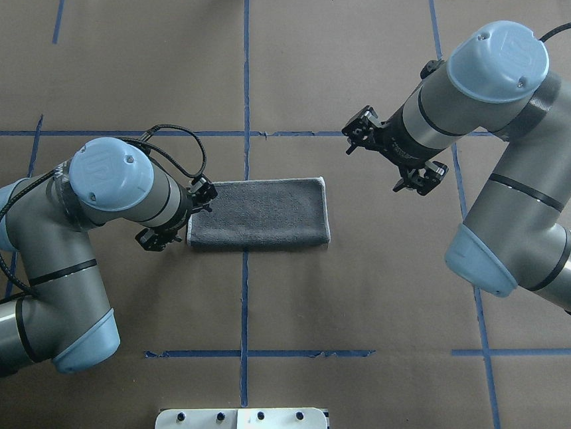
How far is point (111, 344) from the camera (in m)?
0.52
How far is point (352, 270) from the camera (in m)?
0.81
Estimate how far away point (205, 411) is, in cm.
71.1
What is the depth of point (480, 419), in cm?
72.4
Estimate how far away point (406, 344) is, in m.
0.76
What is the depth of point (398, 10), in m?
1.00
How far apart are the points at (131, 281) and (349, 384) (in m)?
0.40
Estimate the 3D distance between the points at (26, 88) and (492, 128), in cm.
85.1
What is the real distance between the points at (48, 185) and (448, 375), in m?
0.66
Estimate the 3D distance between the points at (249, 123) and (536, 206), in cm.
55.6
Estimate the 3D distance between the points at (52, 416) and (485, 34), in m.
0.78
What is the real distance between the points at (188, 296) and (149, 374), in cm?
13.5
